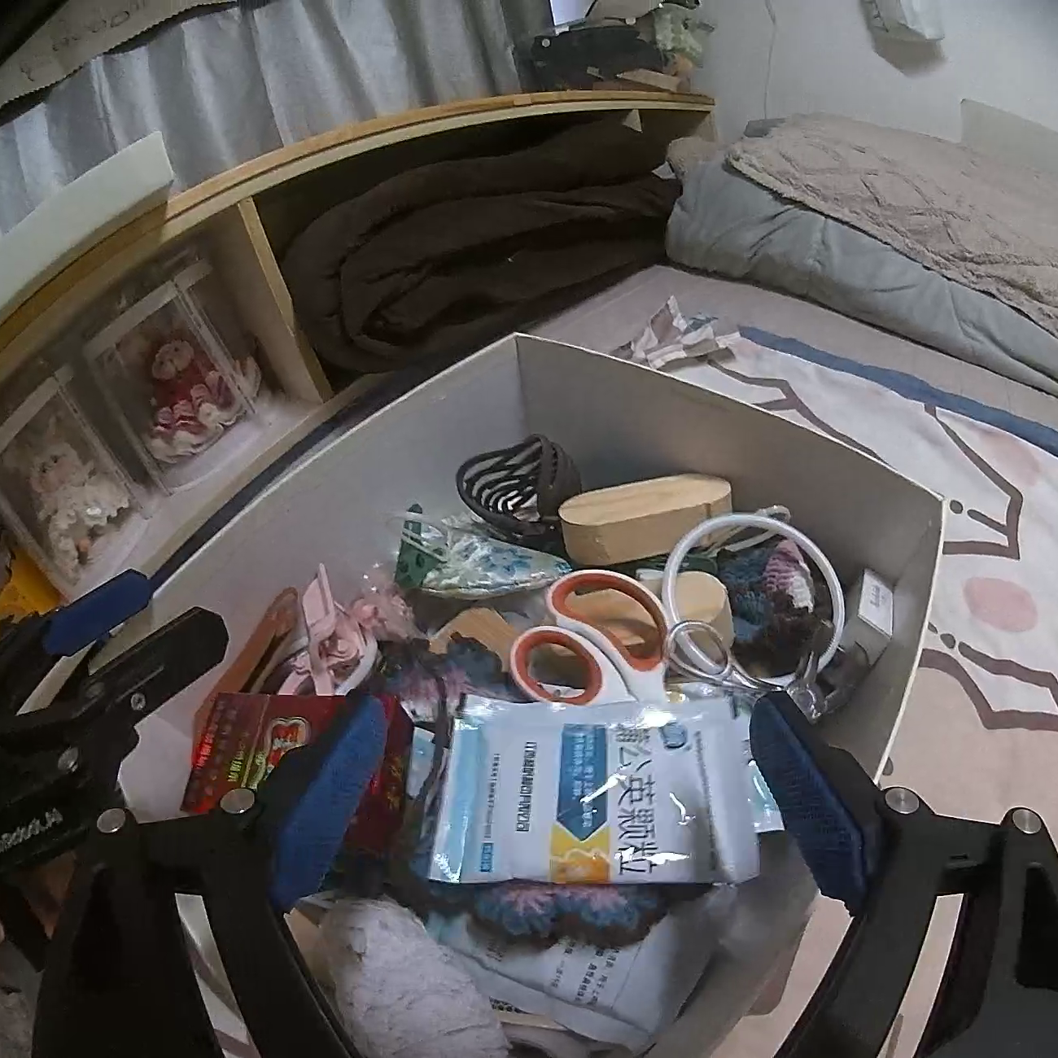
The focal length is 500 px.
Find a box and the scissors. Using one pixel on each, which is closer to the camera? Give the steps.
Box: at (627, 420), depth ≈ 28.0 cm
Scissors: at (622, 674), depth ≈ 18.1 cm
Comparison: 18.1 < 28.0
Closer to the camera: scissors
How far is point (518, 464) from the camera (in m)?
0.262
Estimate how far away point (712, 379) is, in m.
0.434
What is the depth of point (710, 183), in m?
0.551
